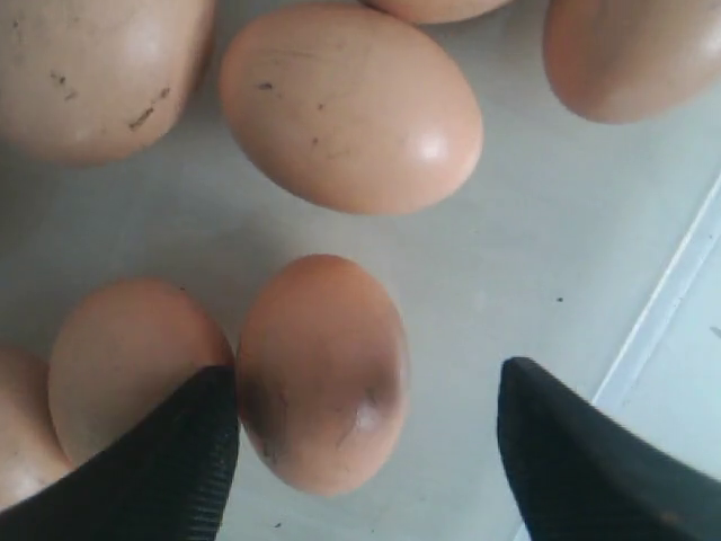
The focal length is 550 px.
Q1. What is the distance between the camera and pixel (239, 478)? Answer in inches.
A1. 7.0in

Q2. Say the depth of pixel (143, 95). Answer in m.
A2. 0.109m

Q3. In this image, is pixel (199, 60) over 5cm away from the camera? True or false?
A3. true

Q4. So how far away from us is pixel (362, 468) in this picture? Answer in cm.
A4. 12.3cm

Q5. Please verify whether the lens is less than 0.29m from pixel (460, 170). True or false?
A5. true

